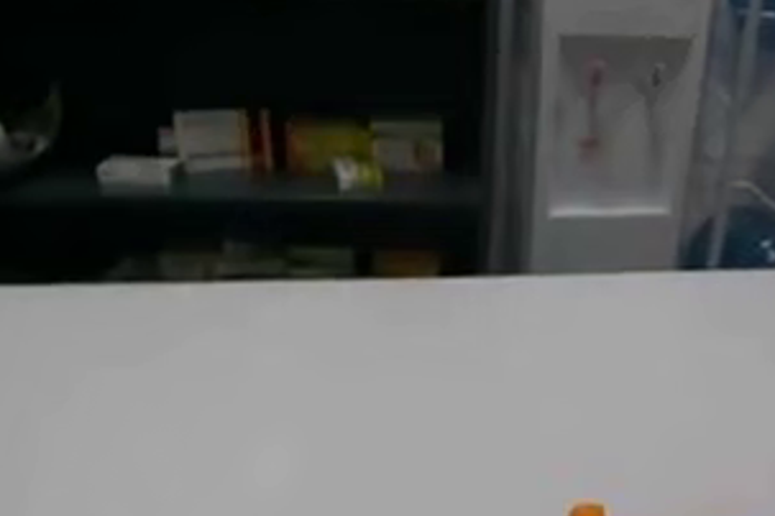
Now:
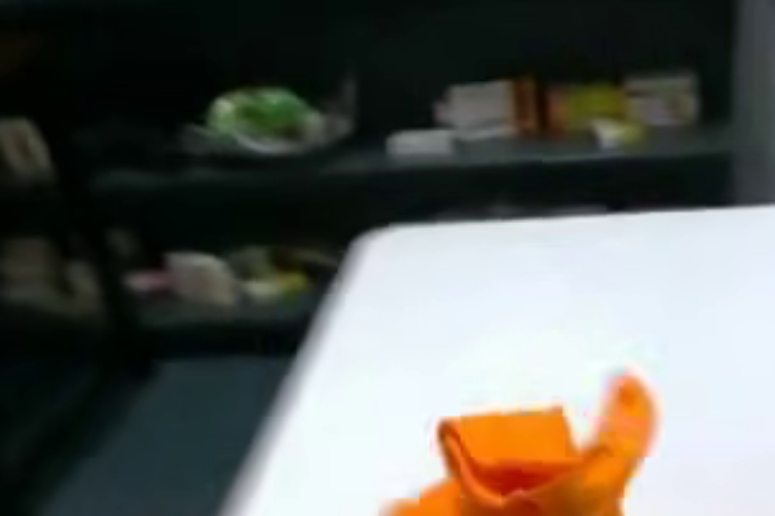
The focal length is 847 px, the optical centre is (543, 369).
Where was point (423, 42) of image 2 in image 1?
[142, 59]
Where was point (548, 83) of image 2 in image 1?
[287, 116]
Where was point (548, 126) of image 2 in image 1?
[286, 162]
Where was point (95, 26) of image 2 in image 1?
out of view
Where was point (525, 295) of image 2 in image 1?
[113, 383]
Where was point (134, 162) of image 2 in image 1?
out of view
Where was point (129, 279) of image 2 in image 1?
out of view
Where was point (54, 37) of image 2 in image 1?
out of view
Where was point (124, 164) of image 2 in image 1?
out of view
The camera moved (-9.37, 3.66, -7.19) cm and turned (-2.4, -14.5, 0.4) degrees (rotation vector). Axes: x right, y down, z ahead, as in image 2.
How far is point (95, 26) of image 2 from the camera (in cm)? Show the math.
Match in image 1: out of view, so can't triangulate
Depth ≈ 181.0 cm
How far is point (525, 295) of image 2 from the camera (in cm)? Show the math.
Match in image 1: (113, 383)
Lens distortion: small
Corrected for the turn = (113, 383) rotated by (2.4, 14.5, -0.4) degrees = (356, 350)
Parallax in x = 356 − 525 = -169 px
Pixels from centre = 356 − 543 = -187 px
Depth = (focal length × move right − pixels from centre × move ahead) ÷ parallax = (847 × (-9.37) − (-187) × (-7.19)) ÷ (-169) = (-7936.39 − 1344.53) ÷ (-169) = -9280.92 ÷ (-169) = 54.9 cm
